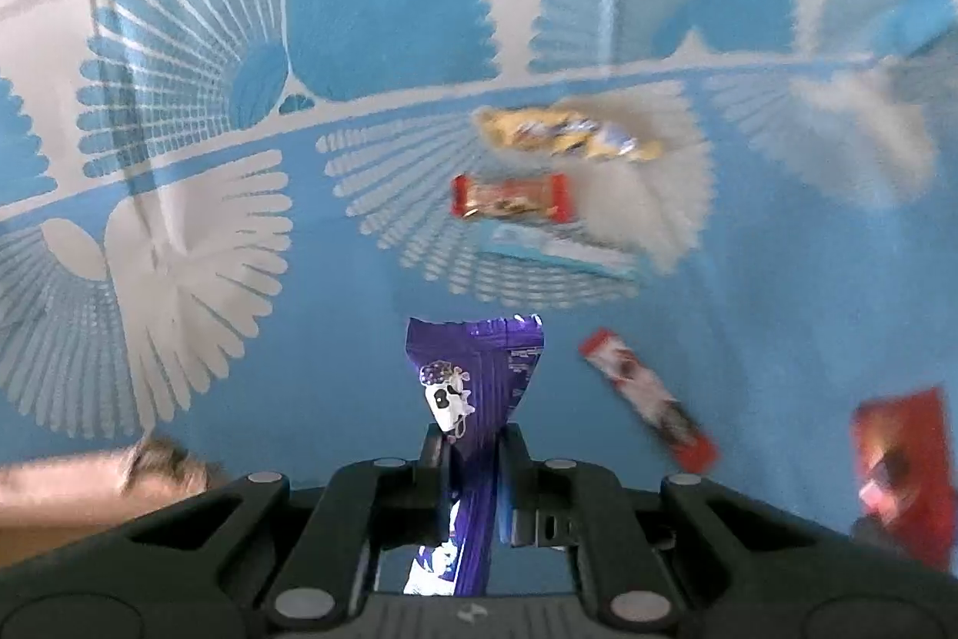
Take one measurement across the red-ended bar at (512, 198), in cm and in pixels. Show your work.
Real size ~ 7.5 cm
Opposite edges: (452, 198), (571, 198)
Apparent size = 571 - 452 = 119 px
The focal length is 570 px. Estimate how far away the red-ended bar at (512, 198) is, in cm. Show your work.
Depth = focal length * real size / apparent size = 570 * 7.5 / 119 = 35.9 cm
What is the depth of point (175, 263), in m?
0.326
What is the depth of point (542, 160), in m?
0.363
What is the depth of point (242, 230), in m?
0.335
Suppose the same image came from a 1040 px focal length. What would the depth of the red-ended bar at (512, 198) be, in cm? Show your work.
Depth = focal length * real size / apparent size = 1040 * 7.5 / 119 = 65.5 cm
